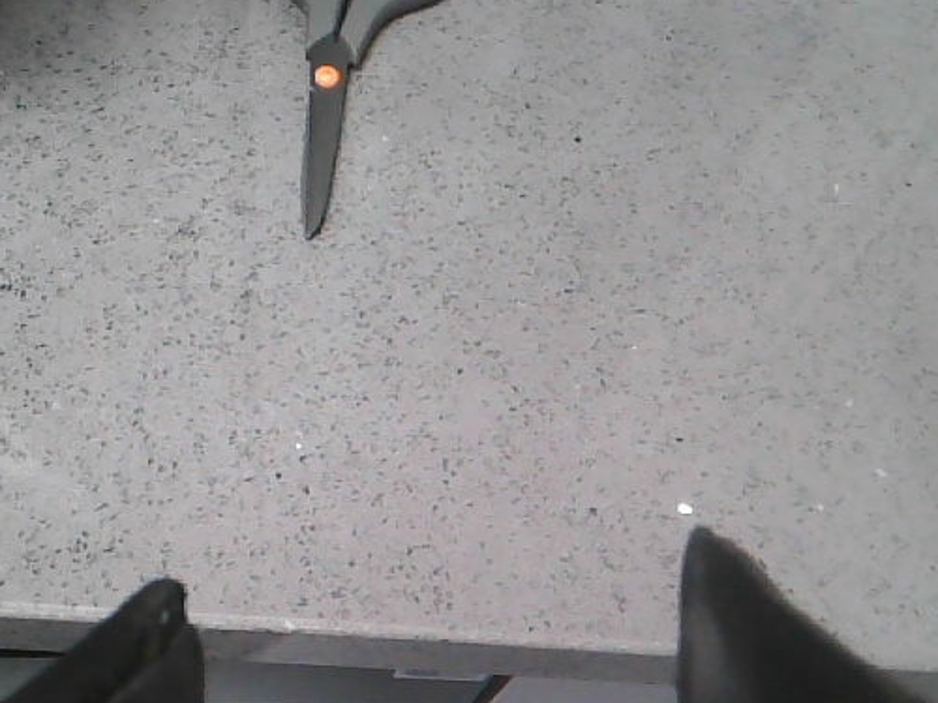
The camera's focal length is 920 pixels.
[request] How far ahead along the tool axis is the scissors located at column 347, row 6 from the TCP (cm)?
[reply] 34.5
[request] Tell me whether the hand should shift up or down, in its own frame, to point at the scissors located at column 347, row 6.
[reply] up
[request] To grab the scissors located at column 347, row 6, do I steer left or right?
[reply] left
